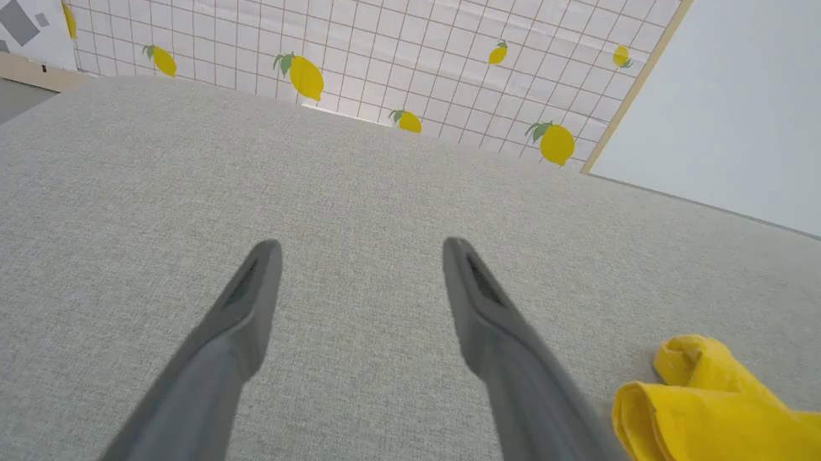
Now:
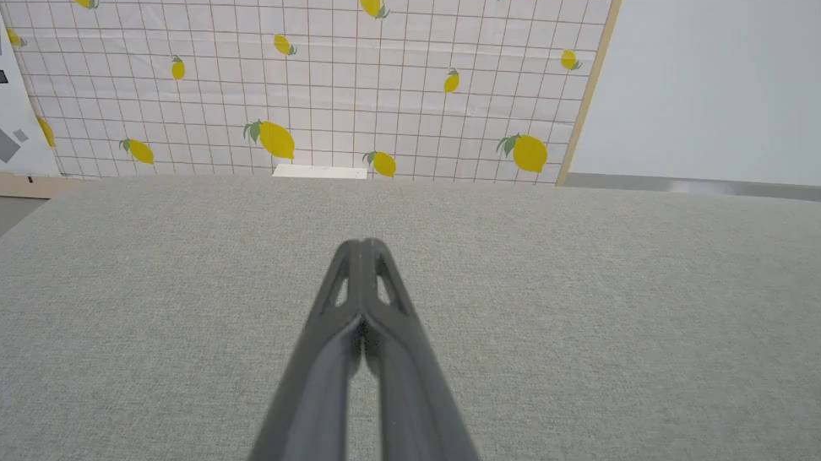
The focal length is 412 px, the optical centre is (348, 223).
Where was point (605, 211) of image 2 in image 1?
[644, 209]
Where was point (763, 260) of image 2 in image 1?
[788, 286]
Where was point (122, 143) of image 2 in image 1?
[147, 49]
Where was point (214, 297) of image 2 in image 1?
[256, 211]
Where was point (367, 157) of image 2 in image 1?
[394, 115]
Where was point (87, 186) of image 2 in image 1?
[121, 78]
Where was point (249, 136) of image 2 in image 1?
[279, 68]
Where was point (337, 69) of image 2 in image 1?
[385, 16]
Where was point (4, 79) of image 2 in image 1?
out of view
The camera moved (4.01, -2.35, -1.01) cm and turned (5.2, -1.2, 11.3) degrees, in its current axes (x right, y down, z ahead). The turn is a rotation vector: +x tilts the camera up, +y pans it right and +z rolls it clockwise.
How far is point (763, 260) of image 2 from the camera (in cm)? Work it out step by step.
Same point in image 1: (788, 286)
Lens distortion: too large to triangulate
Depth by eye ≈ 34.1 cm
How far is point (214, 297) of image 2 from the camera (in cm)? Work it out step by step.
Same point in image 1: (256, 211)
Lens distortion: small
With the camera's turn undone = (256, 211) rotated by (-5.2, 1.2, -11.3) degrees = (268, 266)
Disparity in x = 268 - 214 = 54 px
Pixels from centre = 268 - 348 = -80 px
Depth = (focal length × move right - pixels from centre × move ahead) / disparity = (412 × 4.01 - (-80) × (-1.01)) / 54 = (1652.12 - 80.8) / 54 = 1571.32 / 54 = 29.1 cm
